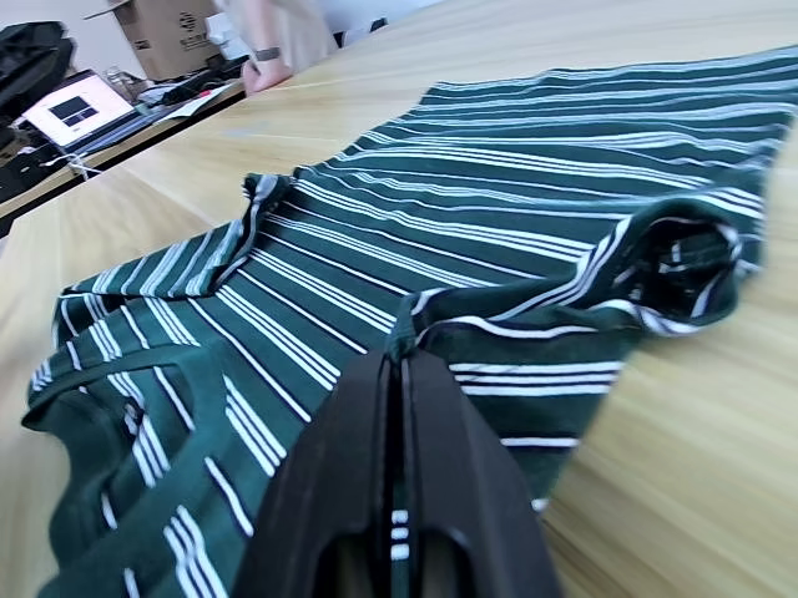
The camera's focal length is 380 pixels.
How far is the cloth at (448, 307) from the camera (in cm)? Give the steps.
Real span ≈ 35.2 cm
Edge pixels: (25, 423), (762, 221)
Span in the image = √((762 − 25)² + (423 − 221)²) = 764 px
Distance from the camera = focal length × real span ÷ span in the image = 380 × 35.2 ÷ 764 = 17.5 cm
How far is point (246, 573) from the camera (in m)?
0.05
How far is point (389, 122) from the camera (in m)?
0.37
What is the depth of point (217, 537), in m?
0.11
